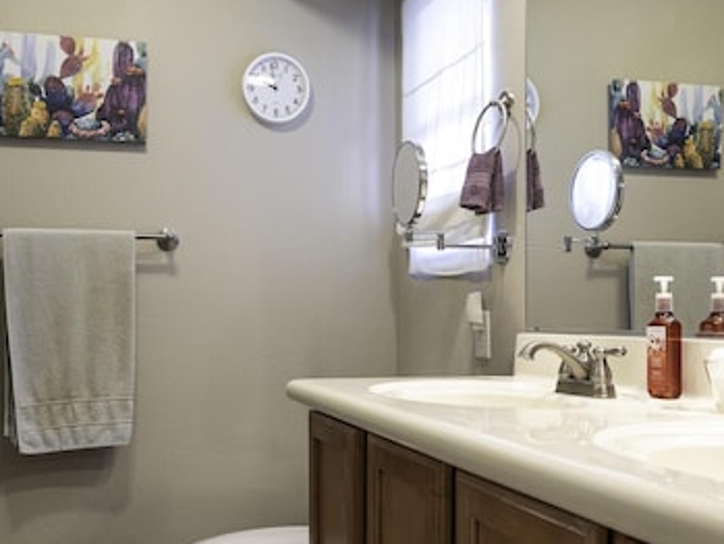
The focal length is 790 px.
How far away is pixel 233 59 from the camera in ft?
8.48

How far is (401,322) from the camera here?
270cm

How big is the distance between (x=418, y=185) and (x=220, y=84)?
79cm

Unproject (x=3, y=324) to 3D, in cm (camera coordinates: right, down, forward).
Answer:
(-108, 16, 229)

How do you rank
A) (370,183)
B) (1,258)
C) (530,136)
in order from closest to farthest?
(530,136) → (1,258) → (370,183)

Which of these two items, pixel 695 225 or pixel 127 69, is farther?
pixel 127 69

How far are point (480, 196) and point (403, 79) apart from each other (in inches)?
35.4

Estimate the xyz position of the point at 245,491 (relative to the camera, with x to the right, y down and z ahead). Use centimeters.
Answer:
(-38, 72, 253)

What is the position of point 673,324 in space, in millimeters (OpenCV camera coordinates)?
(553, 96, 1449)

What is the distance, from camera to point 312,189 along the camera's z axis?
2.65 m

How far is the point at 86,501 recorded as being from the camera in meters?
2.36

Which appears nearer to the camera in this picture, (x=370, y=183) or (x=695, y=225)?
(x=695, y=225)

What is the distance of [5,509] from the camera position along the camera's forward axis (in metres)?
2.28

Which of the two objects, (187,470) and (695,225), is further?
(187,470)

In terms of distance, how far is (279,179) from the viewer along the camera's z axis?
261cm

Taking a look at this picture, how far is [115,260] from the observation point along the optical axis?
2.34 m

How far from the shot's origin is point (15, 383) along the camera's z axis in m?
2.20

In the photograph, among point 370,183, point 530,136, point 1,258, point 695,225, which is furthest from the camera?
point 370,183

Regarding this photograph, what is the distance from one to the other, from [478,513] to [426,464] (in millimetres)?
166

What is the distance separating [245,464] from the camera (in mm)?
2541

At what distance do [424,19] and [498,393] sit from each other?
1.37 m

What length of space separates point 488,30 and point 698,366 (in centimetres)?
109

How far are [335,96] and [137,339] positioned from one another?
1041mm
